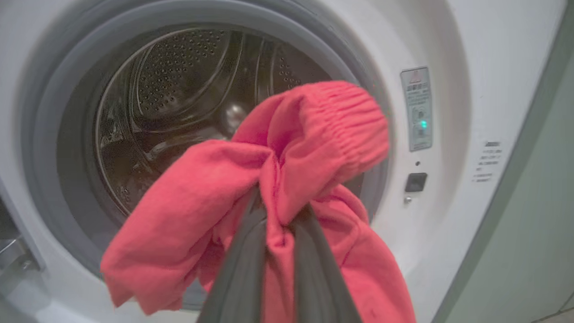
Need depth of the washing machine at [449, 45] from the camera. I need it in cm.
17.5cm
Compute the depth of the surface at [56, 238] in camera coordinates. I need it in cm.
19.8cm
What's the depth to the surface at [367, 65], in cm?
18.4cm
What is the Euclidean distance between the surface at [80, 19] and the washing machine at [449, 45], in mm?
274mm
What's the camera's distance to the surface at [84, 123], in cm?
19.4cm
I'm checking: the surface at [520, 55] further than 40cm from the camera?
no
